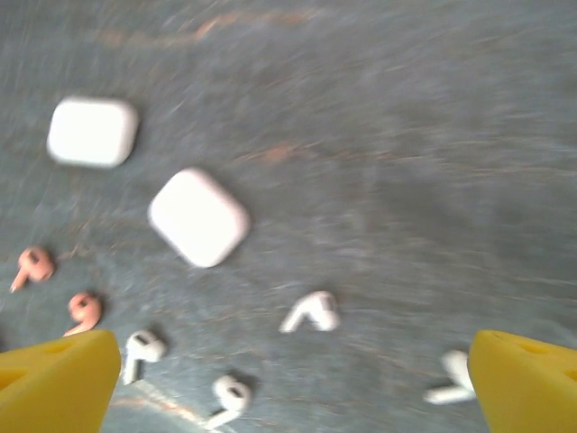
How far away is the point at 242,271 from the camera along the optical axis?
0.219 m

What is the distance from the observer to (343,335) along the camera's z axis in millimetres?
203

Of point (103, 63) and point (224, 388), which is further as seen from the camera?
point (103, 63)

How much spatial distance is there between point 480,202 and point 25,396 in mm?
215

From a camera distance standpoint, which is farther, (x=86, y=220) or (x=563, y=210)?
(x=86, y=220)

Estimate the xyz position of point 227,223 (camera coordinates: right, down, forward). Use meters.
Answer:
(-0.038, 0.006, 0.208)

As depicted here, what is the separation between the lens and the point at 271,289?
0.215 metres

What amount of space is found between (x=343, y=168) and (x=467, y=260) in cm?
9.0

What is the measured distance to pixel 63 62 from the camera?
0.272 m

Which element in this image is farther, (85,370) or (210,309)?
(210,309)

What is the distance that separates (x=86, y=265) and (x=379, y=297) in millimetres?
194

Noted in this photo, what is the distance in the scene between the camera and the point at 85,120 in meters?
0.236

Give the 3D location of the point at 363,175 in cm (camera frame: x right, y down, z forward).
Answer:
(4.4, -2.4, 21.8)

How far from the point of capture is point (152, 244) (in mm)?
232

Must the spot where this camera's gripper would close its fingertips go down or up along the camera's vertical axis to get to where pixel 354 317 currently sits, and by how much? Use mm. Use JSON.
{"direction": "down", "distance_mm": 25}

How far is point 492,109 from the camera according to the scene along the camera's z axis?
0.213m

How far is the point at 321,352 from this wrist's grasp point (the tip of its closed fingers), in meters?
0.120

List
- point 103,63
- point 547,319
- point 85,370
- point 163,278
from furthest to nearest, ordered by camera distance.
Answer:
point 103,63
point 163,278
point 547,319
point 85,370

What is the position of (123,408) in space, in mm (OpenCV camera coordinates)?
(-104, 120, 215)

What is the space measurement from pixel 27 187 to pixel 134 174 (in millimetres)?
86

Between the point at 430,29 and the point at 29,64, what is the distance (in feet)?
0.995

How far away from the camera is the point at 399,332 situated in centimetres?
19.9

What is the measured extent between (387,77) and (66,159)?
223mm

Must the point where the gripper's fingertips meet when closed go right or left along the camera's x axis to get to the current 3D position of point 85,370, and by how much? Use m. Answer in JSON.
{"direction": "left", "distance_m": 0.048}

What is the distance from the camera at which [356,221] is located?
214mm

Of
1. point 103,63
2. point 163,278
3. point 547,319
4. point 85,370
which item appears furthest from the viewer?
point 103,63

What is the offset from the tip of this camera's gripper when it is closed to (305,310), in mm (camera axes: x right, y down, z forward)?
(7, 22, 112)
